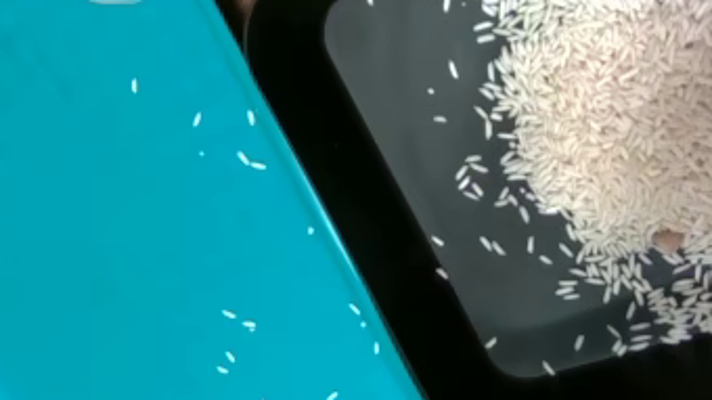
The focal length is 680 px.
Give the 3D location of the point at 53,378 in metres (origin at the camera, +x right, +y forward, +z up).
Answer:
(-0.170, 0.377, -0.100)

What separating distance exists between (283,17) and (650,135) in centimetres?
13.5

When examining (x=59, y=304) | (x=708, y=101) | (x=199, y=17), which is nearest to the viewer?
(x=708, y=101)

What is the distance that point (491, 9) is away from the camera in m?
0.230

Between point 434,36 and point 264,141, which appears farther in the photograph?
point 264,141

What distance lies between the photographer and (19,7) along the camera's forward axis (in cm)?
30.6

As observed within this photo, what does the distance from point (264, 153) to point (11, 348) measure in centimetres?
21.6

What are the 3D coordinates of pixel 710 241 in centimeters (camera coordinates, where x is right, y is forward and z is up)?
(11.8, 22.5, -1.4)

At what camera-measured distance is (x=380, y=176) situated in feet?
0.868

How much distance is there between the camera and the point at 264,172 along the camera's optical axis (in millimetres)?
284

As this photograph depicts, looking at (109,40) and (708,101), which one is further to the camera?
(109,40)

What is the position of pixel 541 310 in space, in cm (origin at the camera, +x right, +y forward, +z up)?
(7.0, 25.8, -4.2)

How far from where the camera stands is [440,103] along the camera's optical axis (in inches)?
9.74

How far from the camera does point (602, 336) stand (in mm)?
252

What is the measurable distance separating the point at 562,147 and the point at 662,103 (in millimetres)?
34

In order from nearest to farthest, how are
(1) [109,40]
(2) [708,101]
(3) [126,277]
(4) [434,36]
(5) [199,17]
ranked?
(2) [708,101] → (4) [434,36] → (5) [199,17] → (1) [109,40] → (3) [126,277]

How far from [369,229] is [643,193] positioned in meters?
0.100

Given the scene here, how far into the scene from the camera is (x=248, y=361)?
31.9 cm

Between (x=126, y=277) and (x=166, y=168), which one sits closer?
(x=166, y=168)

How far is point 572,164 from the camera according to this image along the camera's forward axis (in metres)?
0.235

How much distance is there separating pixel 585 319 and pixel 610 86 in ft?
0.284

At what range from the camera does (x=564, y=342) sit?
0.847ft

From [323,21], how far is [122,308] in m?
0.181
